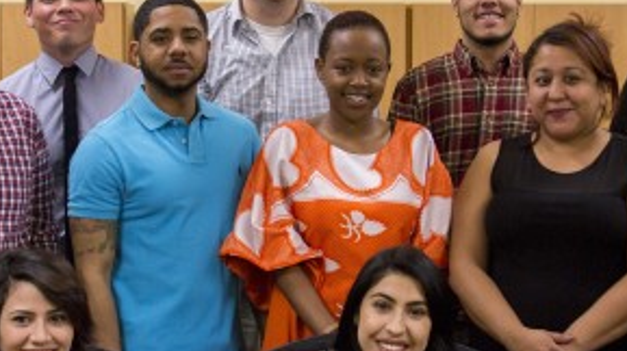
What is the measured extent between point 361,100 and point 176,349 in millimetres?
678

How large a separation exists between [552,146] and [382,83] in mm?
395

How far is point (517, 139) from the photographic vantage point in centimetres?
306

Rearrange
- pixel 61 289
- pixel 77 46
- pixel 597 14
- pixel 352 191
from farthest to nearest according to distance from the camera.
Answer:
pixel 597 14
pixel 77 46
pixel 352 191
pixel 61 289

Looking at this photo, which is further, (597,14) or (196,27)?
(597,14)

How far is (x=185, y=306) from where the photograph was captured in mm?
2992

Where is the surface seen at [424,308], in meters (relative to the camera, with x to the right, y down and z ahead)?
(0.21, 0.25, 2.56)

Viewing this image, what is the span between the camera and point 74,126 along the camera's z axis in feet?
11.5

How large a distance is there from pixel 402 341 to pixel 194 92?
89cm

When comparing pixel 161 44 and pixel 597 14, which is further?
pixel 597 14

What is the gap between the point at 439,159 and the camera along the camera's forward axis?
3.15 meters

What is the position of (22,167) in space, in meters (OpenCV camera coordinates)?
(-0.64, -0.02, 3.02)

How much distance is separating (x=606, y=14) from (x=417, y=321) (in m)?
2.25

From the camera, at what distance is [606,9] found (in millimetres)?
4513

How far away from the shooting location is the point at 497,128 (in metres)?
3.36

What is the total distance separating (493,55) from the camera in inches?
135

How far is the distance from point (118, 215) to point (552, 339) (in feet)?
3.17

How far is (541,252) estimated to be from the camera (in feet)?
9.56

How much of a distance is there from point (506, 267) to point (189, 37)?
86cm

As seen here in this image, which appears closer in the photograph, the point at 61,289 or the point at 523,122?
the point at 61,289

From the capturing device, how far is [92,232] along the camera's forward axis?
9.72 feet

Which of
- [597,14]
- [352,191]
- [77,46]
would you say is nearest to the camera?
[352,191]

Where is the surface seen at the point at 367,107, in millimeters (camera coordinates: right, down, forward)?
(120, -151, 3042)
